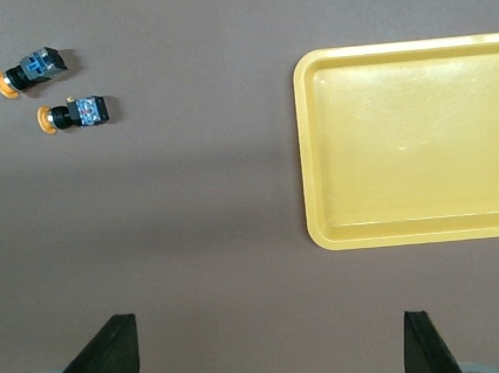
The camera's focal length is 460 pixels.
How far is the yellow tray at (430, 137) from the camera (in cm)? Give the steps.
Physical size ≈ 26.2 cm
Edges: (423, 41), (441, 240)
Apparent size = √((441 − 423)² + (240 − 41)²) = 200 px
Depth = focal length × physical size / apparent size = 460 × 26.2 / 200 = 60.3 cm
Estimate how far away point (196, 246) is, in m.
0.641
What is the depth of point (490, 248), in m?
0.631
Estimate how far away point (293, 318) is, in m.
0.654
